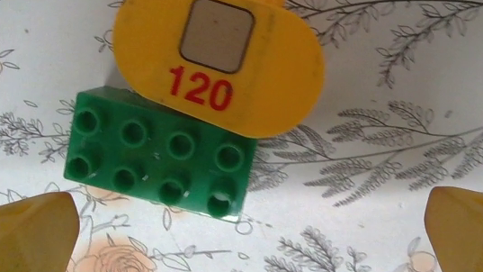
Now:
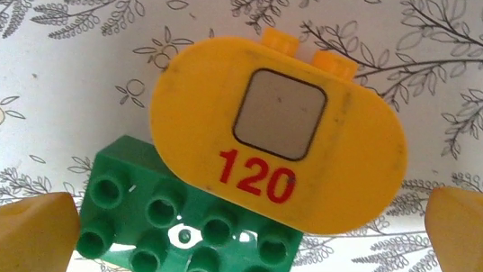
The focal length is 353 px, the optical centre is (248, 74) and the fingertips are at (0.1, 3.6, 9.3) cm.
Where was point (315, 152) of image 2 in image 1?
[247, 65]
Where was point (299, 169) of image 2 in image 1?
[235, 80]
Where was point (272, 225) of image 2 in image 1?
[225, 139]
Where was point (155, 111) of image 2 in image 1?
[117, 37]
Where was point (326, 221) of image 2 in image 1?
[259, 124]
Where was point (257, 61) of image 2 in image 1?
out of view
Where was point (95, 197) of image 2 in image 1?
[78, 128]
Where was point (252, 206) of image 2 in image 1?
[198, 115]
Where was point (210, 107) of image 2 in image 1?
[160, 32]
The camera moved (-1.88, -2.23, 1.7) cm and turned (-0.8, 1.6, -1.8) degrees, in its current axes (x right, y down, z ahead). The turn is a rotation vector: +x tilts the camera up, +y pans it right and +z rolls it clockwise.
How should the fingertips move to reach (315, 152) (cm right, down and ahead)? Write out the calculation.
Same point in image 1: (247, 65)
Lens distortion: small
Without the rotation = (247, 65) rotated by (0.8, -1.6, 1.8) degrees = (237, 60)
Parallax in y = 60 - 152 = -92 px
Pixels from centre = 60 - 74 = -14 px
Depth = (focal length * move down - pixels from centre * move ahead) / parallax = (353 * (-2.23) - (-14) * 1.7) / (-92) = (-787.19 - (-23.8)) / (-92) = -763.39 / (-92) = 8.3 cm
Right of the camera = (x - centre x) * depth / focal length = (315 - 248) * 8.3 / 353 = 1.6 cm
Down from the camera = (y - centre y) * depth / focal length = (152 - 74) * 8.3 / 353 = 1.8 cm
Offset = (right, down, depth) - fingertips = (1.6, 1.8, 8.3) - (0.1, 3.6, 9.3) = (1.5, -1.8, -1.0) cm
Between the fingers? no
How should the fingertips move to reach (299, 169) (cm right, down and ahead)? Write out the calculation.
Same point in image 1: (235, 80)
Lens distortion: small
Without the rotation = (235, 80) rotated by (0.8, -1.6, 1.8) degrees = (225, 75)
Parallax in y = 75 - 169 = -94 px
Pixels from centre = 75 - 74 = 1 px
Depth = (focal length * move down - pixels from centre * move ahead) / parallax = (353 * (-2.23) - 1 * 1.7) / (-94) = (-787.19 - 1.7) / (-94) = -788.89 / (-94) = 8.4 cm
Right of the camera = (x - centre x) * depth / focal length = (299 - 248) * 8.4 / 353 = 1.2 cm
Down from the camera = (y - centre y) * depth / focal length = (169 - 74) * 8.4 / 353 = 2.3 cm
Offset = (right, down, depth) - fingertips = (1.2, 2.3, 8.4) - (0.1, 3.6, 9.3) = (1.1, -1.3, -0.9) cm
Between the fingers? maybe
